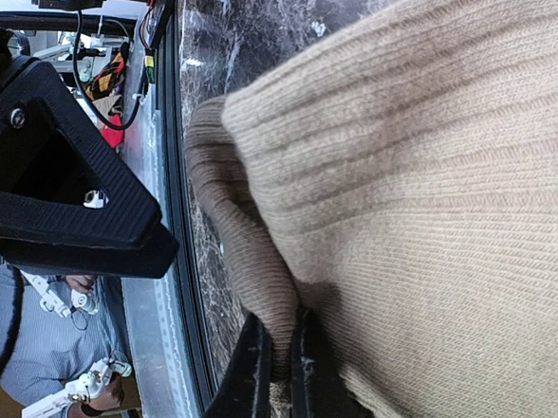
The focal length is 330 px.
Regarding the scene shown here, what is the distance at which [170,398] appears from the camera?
274 millimetres

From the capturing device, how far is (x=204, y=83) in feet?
0.580

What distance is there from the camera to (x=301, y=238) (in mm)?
78

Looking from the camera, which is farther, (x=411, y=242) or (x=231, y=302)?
(x=231, y=302)

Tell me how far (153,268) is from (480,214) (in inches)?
3.79

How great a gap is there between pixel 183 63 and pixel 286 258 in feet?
0.639

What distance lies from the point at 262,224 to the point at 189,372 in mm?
182

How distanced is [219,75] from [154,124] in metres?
0.151

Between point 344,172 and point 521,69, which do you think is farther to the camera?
point 344,172

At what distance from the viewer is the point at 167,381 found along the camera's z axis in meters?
0.272

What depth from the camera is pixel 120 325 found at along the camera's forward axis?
82.3 centimetres

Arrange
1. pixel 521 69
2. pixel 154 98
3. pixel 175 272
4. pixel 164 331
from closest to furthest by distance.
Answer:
pixel 521 69 < pixel 175 272 < pixel 164 331 < pixel 154 98

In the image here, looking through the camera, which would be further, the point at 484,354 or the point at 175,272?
the point at 175,272

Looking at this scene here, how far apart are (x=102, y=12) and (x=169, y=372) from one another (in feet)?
2.248

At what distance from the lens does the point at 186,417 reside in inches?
8.78

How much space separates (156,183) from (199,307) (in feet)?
0.410

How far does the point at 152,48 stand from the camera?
0.339 m

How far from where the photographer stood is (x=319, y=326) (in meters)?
0.074

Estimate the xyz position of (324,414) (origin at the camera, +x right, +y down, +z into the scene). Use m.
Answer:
(0.007, 0.032, 0.044)

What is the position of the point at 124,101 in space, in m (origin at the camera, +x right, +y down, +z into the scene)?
(-0.310, -0.217, 0.582)

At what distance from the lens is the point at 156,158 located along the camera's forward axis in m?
0.265

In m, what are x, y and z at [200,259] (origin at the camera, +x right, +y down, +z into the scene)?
(-0.045, 0.029, 0.180)

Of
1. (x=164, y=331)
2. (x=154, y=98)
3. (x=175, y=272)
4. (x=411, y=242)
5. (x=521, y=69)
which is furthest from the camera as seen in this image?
(x=154, y=98)
